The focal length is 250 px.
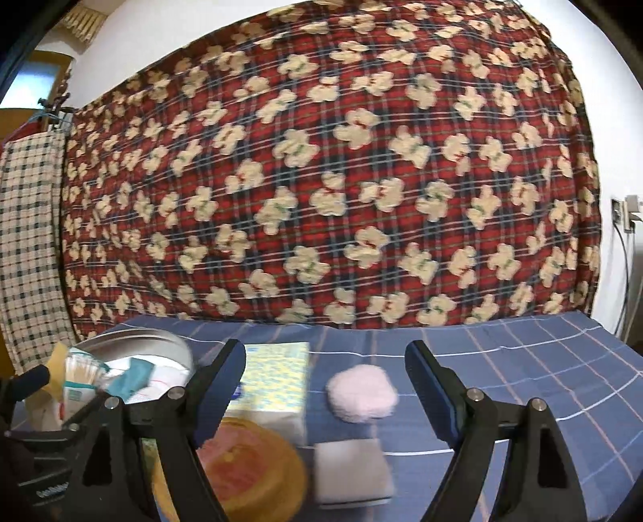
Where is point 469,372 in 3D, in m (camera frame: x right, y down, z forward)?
(0.200, 0.132, 0.280)

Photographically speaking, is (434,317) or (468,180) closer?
(468,180)

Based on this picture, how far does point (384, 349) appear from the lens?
1.224 feet

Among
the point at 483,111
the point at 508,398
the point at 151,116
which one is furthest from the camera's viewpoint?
the point at 151,116

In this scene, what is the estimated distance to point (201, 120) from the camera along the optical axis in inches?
15.90

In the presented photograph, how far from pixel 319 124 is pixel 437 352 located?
1.378 feet

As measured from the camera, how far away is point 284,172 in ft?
1.287

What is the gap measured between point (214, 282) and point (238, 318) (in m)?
0.090

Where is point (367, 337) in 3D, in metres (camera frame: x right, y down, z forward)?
(0.074, 0.106, 0.417)

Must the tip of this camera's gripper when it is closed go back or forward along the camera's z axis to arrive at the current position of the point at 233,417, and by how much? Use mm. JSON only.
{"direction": "forward", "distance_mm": 39}

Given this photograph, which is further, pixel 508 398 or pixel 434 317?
pixel 434 317

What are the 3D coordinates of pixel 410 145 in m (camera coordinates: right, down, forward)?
(0.148, -0.227, 0.363)

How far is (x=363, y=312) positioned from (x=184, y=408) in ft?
1.359

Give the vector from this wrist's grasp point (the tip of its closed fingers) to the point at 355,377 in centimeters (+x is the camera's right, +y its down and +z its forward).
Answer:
(3.2, 7.1, 11.8)

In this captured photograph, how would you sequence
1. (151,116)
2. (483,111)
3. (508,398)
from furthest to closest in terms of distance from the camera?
1. (151,116)
2. (483,111)
3. (508,398)

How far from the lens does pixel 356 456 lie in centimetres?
15.1

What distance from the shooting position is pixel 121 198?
0.456 m

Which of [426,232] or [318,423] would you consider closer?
[318,423]

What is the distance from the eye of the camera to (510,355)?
11.47 inches

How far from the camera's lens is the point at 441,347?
36.0cm

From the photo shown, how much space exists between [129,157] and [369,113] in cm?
58.2

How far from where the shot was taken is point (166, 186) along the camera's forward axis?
427mm

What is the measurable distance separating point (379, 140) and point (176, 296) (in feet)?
1.776

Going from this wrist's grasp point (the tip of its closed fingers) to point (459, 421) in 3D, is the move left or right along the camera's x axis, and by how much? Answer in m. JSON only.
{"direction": "right", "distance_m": 0.042}

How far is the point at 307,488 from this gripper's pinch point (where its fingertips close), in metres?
0.119

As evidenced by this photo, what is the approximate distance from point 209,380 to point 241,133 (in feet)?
1.472

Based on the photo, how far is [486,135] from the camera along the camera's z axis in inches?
13.32
